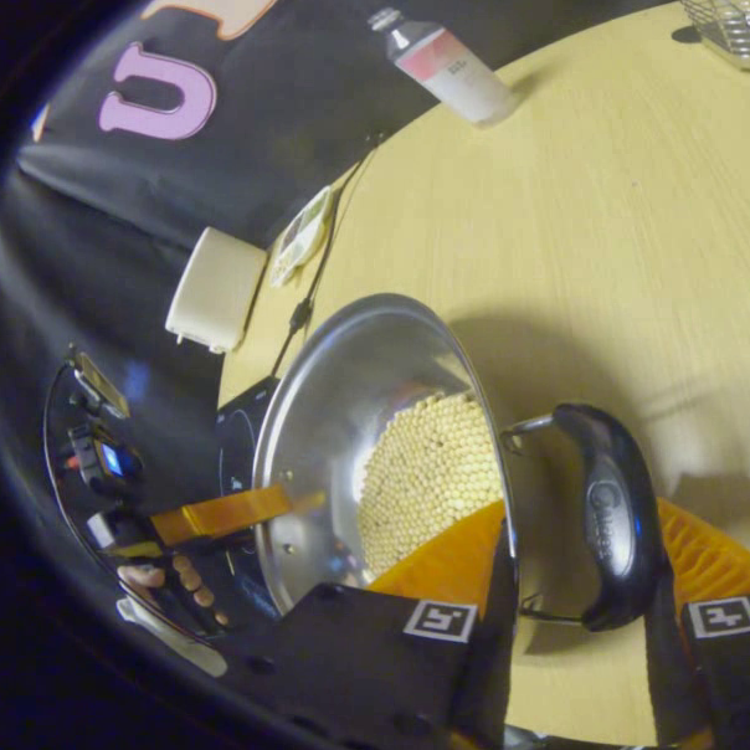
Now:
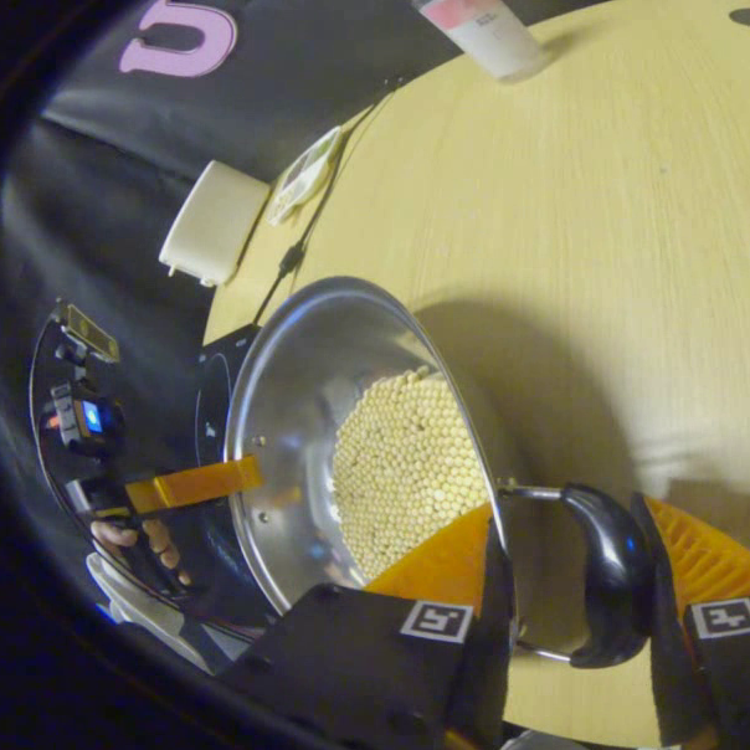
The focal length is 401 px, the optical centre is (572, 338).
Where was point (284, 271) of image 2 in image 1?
[295, 327]
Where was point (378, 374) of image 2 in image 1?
[400, 399]
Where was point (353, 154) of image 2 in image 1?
[347, 211]
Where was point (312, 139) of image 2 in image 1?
[303, 202]
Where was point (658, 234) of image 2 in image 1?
[640, 241]
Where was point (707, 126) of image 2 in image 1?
[667, 141]
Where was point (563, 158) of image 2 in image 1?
[544, 189]
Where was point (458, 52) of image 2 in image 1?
[435, 102]
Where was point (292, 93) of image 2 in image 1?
[278, 157]
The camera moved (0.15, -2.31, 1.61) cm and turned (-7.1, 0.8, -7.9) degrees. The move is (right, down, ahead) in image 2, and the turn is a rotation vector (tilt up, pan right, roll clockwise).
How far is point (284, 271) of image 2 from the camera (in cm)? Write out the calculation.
In image 1: (295, 327)
Lens distortion: too large to triangulate
Depth ~ 37.8 cm
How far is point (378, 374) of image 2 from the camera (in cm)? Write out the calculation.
In image 1: (400, 399)
Lens distortion: too large to triangulate
Depth ~ 23.5 cm
